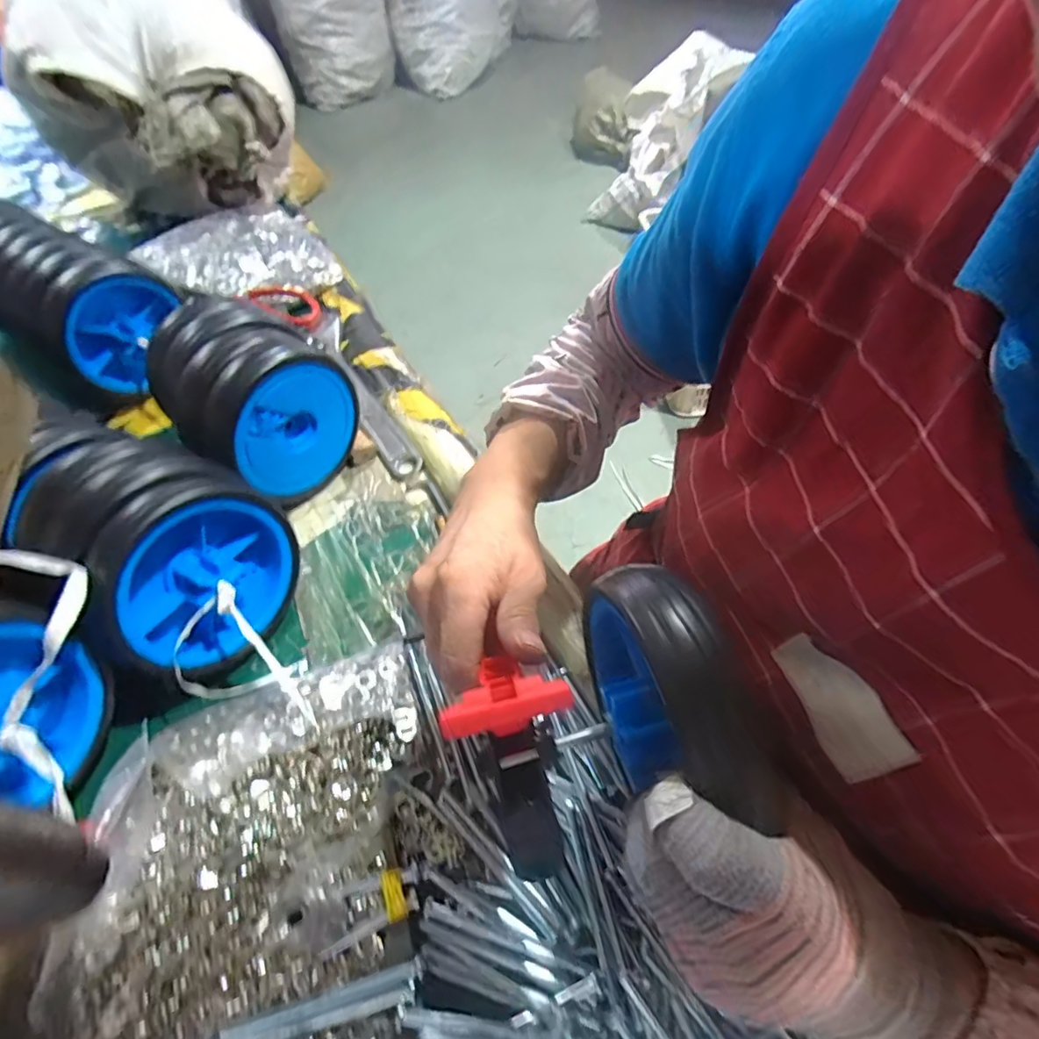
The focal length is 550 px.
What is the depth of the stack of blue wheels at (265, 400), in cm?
48.2
